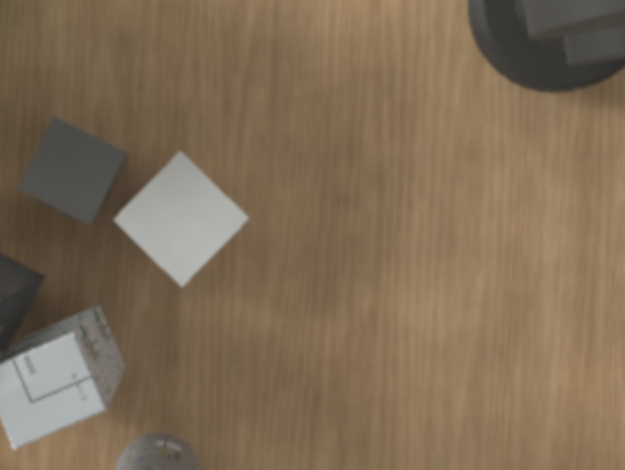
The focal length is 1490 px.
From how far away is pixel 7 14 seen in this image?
2.953 ft

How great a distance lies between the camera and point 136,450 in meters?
0.860

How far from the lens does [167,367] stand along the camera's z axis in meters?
0.913

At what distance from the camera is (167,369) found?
91.3 cm

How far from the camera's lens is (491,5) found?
0.888 metres
